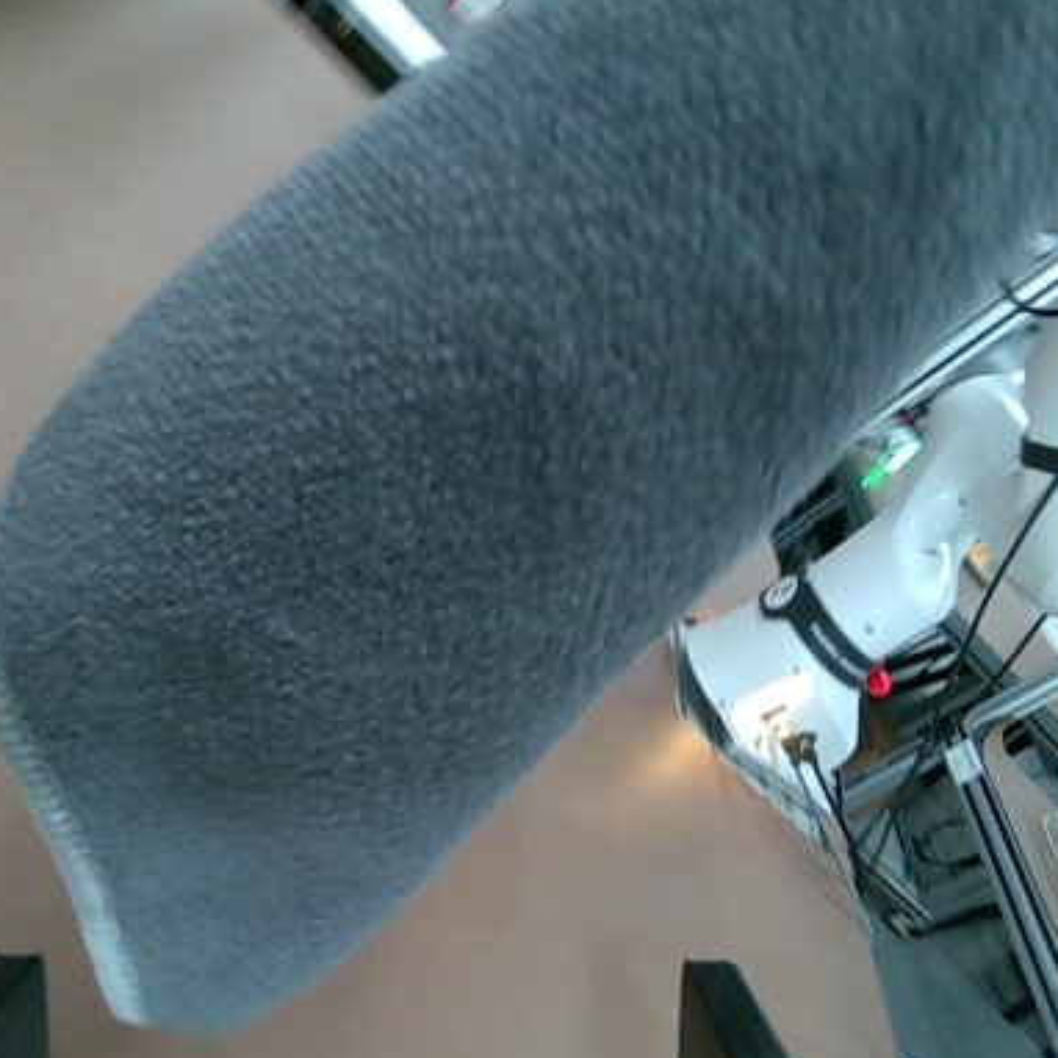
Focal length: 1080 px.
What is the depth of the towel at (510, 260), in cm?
16.0
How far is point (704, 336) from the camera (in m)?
0.148
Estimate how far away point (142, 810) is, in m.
0.171
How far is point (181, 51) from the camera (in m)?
1.122
